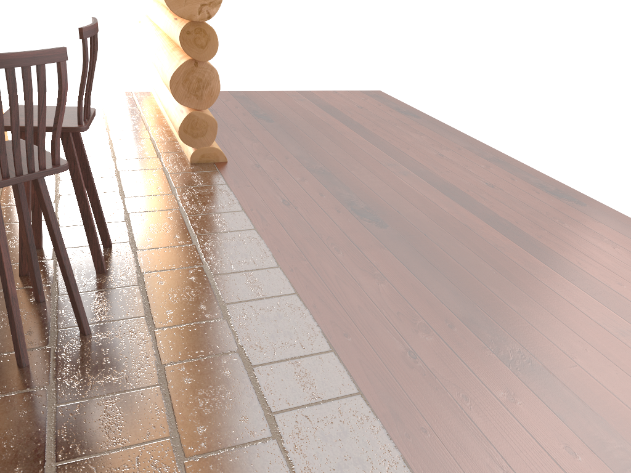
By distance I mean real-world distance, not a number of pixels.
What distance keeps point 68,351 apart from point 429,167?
3674 mm

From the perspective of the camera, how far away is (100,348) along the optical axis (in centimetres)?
254

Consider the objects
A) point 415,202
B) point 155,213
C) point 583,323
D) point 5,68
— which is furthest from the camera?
point 415,202

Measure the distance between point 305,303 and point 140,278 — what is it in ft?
3.11

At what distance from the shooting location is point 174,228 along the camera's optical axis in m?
3.65

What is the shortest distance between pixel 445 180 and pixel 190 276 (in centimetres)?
268

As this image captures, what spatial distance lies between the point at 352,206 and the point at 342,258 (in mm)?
846

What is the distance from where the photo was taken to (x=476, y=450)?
2.18 m

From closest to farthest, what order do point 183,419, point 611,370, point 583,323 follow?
point 183,419, point 611,370, point 583,323

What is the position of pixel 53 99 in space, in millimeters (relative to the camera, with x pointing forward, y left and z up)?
(6172, 2955, 1549)

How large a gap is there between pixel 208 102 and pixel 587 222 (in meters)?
3.22

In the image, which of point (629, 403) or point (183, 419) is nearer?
point (183, 419)

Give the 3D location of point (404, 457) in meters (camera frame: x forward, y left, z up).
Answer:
(2.12, -0.35, -0.86)

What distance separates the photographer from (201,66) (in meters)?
4.41

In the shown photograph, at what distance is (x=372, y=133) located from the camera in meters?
6.03

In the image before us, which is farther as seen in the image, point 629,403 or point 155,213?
point 155,213

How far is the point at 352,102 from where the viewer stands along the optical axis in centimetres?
723

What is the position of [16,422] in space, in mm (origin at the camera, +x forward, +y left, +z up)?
(2117, 1157, -722)

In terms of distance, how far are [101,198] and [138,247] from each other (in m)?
0.82

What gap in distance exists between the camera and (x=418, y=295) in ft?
10.4

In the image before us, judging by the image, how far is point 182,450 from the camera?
2.07m

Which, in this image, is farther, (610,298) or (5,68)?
(610,298)

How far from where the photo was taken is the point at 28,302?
9.20 ft
